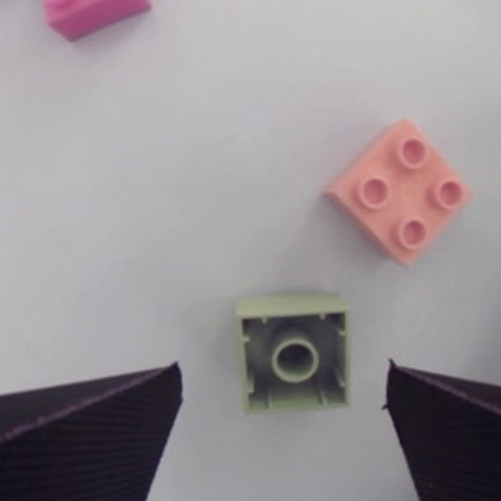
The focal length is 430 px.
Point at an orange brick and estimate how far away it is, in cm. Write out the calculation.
Position in the image: (398, 188)
Edges: (363, 152), (442, 231)
Span in pixels = sqrt((442 - 363)**2 + (231 - 152)**2) = 112 px
True span ~ 3.2 cm
Depth = focal length * true span / span in pixels = 430 * 3.2 / 112 = 12.3 cm
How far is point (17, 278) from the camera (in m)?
0.13
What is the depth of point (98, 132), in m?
0.12
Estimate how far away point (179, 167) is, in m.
0.13
